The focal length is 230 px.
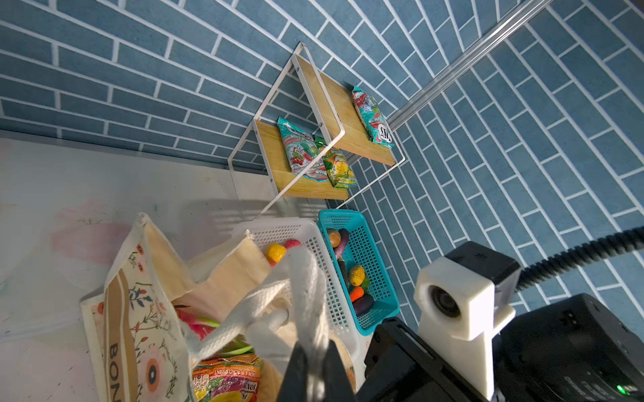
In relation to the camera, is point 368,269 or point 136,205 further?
point 368,269

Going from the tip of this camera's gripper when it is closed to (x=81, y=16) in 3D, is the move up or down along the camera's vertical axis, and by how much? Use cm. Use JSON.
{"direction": "up", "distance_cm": 30.6}

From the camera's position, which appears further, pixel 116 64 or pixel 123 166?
pixel 123 166

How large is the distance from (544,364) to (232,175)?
67.0 centimetres

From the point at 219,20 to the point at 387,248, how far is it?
72.9 cm

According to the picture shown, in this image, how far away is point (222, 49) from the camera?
15.94 inches

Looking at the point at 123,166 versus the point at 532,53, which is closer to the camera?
the point at 123,166

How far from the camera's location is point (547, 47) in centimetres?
54.2

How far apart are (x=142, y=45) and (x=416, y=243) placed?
796 millimetres

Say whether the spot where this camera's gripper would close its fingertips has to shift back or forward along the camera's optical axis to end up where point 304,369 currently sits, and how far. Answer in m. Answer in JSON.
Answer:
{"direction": "back", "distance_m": 0.017}

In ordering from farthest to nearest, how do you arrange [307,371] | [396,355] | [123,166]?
[123,166] > [396,355] > [307,371]

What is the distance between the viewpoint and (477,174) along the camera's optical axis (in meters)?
0.632

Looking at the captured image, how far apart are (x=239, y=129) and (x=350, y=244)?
53.9 centimetres

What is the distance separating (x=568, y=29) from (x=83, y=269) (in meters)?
1.081

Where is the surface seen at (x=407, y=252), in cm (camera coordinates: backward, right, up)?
(-76.7, 31.4, -10.9)

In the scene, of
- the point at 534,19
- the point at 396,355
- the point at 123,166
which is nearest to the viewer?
the point at 396,355

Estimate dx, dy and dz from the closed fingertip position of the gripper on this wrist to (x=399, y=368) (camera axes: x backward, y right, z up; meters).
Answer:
(-0.053, 0.057, -0.040)

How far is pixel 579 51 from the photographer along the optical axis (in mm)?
512

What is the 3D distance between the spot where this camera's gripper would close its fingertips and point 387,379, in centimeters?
8.0

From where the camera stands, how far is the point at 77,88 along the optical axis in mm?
378

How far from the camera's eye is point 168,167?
21.20 inches

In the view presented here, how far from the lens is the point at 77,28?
31.4cm

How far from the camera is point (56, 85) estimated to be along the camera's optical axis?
0.363 m

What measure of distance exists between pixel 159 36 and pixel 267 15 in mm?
174

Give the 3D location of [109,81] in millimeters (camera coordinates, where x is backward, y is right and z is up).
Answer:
(-388, -350, 219)

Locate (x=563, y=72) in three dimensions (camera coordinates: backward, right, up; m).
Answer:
(-0.527, 0.577, 0.317)

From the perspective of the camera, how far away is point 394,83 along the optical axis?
0.637 metres
